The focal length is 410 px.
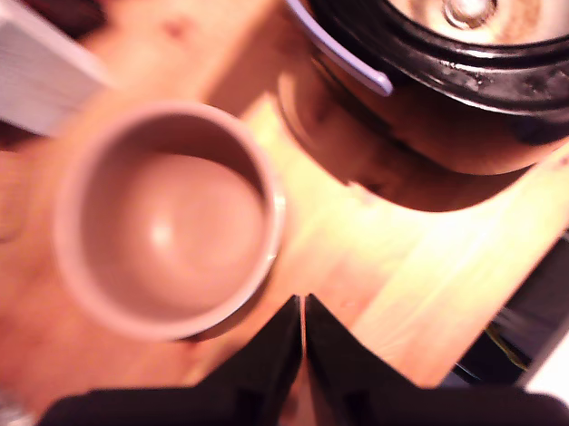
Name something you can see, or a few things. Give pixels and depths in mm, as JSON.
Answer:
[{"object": "cooker", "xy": [446, 68], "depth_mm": 231}, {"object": "white box", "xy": [37, 77], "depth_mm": 381}, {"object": "pot", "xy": [165, 222], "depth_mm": 413}]

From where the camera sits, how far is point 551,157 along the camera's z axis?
14.45 inches

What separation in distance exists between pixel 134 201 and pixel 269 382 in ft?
1.14

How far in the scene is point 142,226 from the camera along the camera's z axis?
1.325ft

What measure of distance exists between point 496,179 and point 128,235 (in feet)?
1.13

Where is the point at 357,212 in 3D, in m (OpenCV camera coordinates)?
(0.069, 0.000, 0.391)

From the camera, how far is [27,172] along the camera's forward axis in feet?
1.51

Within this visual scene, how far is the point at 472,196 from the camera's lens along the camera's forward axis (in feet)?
1.23

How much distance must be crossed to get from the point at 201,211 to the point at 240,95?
0.13m

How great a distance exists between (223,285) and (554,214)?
30.2 cm

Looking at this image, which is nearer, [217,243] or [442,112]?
[442,112]

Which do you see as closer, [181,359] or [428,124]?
[428,124]

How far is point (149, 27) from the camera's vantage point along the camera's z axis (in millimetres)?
455

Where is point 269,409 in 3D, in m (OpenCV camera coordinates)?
(-0.003, 0.038, 0.080)

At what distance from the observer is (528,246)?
36.1cm

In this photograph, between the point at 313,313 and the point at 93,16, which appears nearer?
the point at 313,313

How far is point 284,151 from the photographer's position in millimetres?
411

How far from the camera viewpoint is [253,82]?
0.43m
